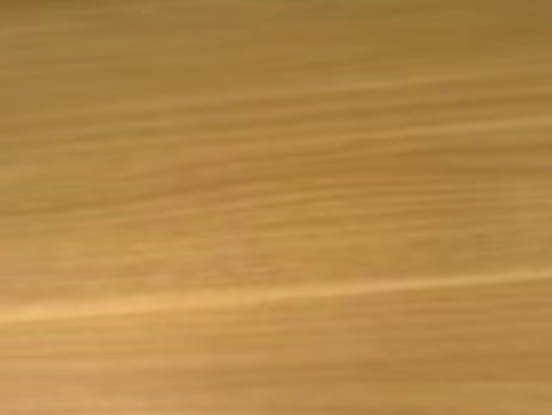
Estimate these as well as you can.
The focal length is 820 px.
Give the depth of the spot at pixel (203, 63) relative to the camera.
I'd say 0.469 m.
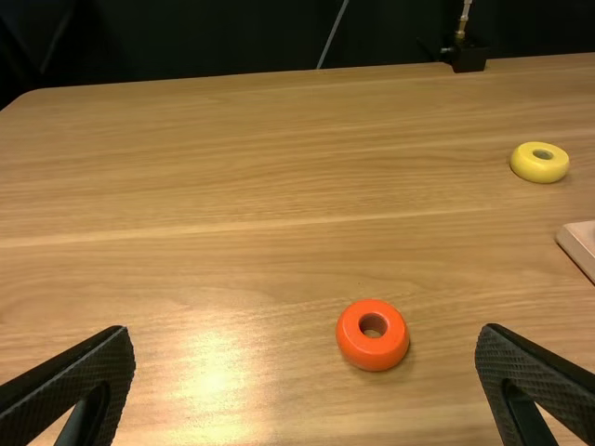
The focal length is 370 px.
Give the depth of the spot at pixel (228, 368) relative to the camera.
I'd say 0.220 m.
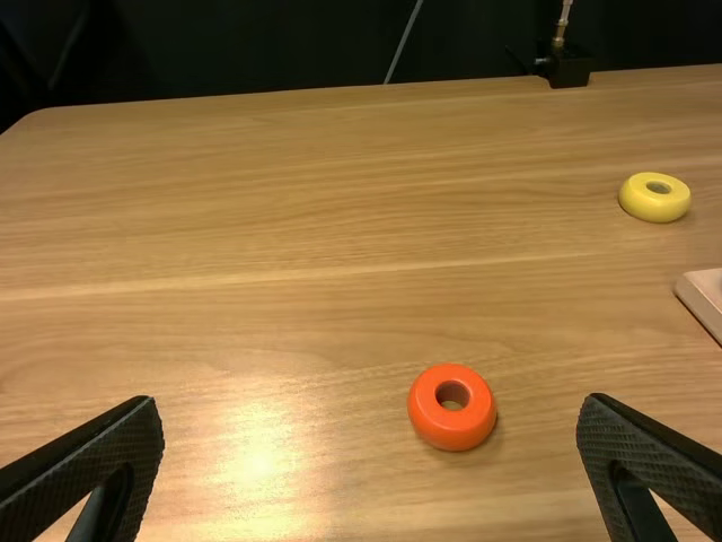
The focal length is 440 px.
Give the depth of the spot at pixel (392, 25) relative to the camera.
I'd say 0.605 m.
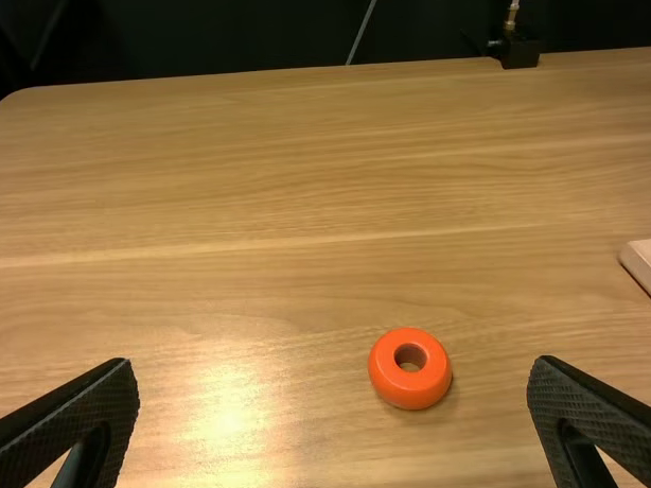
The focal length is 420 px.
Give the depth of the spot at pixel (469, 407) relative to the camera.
I'd say 0.214 m.
